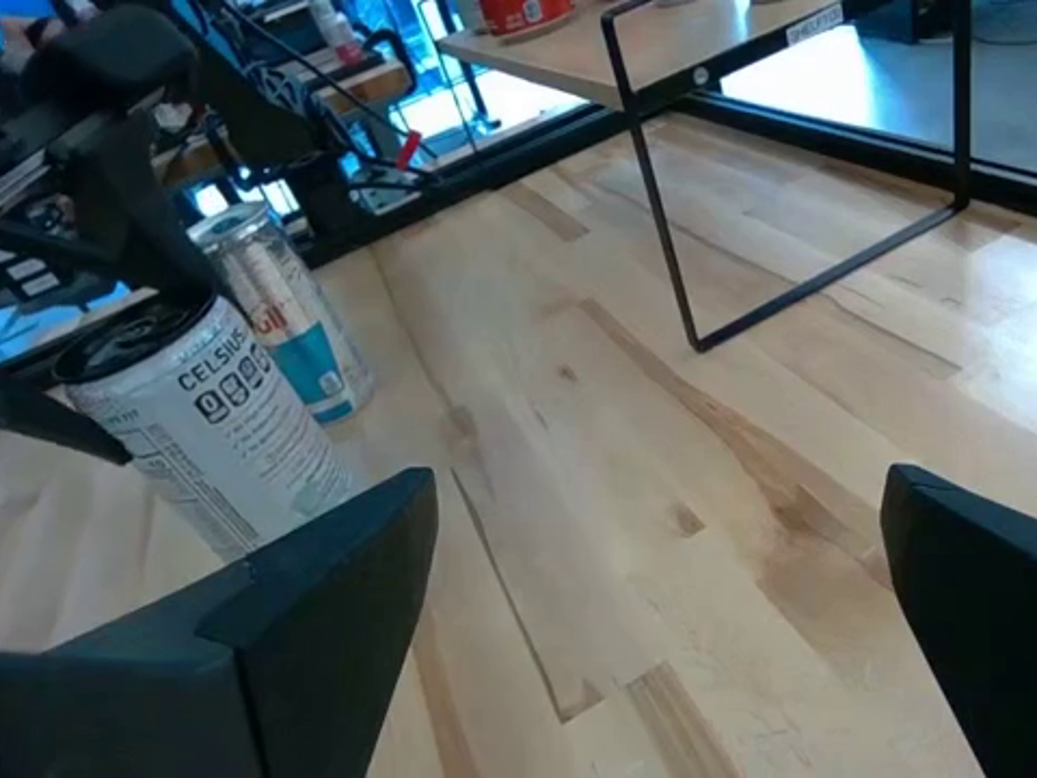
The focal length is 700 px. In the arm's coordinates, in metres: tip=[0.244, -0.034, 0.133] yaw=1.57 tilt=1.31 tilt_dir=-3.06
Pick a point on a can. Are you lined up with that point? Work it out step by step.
Can: at (169, 377)
Where the gripper would land if lowered vertically: below the image
Offset right in the image ≈ -0.160 m
Offset up in the image ≈ 0.108 m
Image right, in the arm's axes = (cos(yaw), sin(yaw)) = (cos(1.57), sin(1.57)) = (0.001, 1.000)
Image up, in the arm's axes = (-sin(yaw), cos(yaw)) = (-1.000, 0.001)
Move = offset right · image right + offset up · image up = -0.160 · (0.001, 1.000) + 0.108 · (-1.000, 0.001) = (-0.108, -0.160) m
New position = tip + move = (0.244, -0.034) + (-0.108, -0.160) = (0.136, -0.194) m
Distance to move = √((-0.108)² + (-0.160)²) = 0.193 m
Lined up (within 0.02 m)? 0.193 ≥ 0.02, so no
